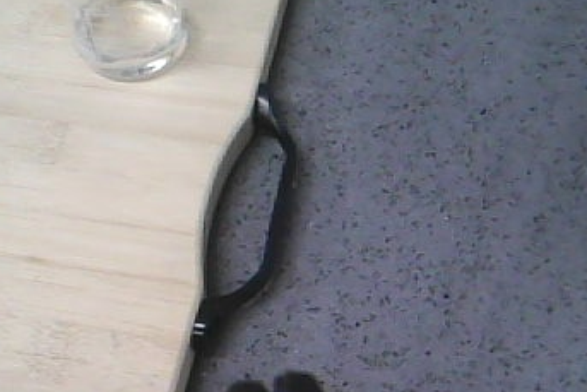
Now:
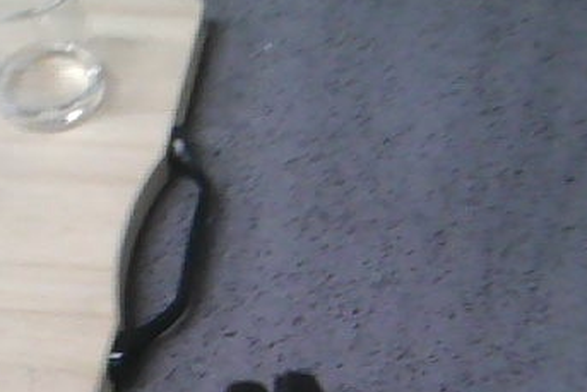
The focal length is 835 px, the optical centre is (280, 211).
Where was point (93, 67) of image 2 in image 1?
[176, 15]
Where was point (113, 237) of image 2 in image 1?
[197, 200]
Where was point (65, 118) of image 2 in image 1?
[148, 68]
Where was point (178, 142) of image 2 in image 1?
[263, 100]
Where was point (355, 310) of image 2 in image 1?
[445, 294]
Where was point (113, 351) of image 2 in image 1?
[196, 321]
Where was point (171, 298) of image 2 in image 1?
[255, 268]
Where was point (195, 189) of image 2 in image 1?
[280, 150]
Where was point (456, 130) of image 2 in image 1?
[559, 105]
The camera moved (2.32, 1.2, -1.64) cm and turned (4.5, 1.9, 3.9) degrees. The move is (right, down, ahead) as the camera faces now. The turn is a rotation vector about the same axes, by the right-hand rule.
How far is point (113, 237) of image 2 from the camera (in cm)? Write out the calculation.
In image 1: (197, 200)
Lens distortion: small
Without the rotation = (197, 200) rotated by (-4.5, -1.9, -3.9) degrees = (170, 272)
Parallax in x = 170 - 113 = 57 px
Pixels from centre = 170 - 280 = -110 px
Depth = (focal length * move right - pixels from centre * move ahead) / parallax = (835 * 2.32 - (-110) * (-1.64)) / 57 = (1937.2 - 180.4) / 57 = 1756.8 / 57 = 30.8 cm
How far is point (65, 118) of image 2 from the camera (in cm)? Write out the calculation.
In image 1: (148, 68)
Lens distortion: small
Without the rotation = (148, 68) rotated by (-4.5, -1.9, -3.9) degrees = (114, 144)
Parallax in x = 114 - 65 = 49 px
Pixels from centre = 114 - 280 = -166 px
Depth = (focal length * move right - pixels from centre * move ahead) / parallax = (835 * 2.32 - (-166) * (-1.64)) / 49 = (1937.2 - 272.24) / 49 = 1664.96 / 49 = 34.0 cm
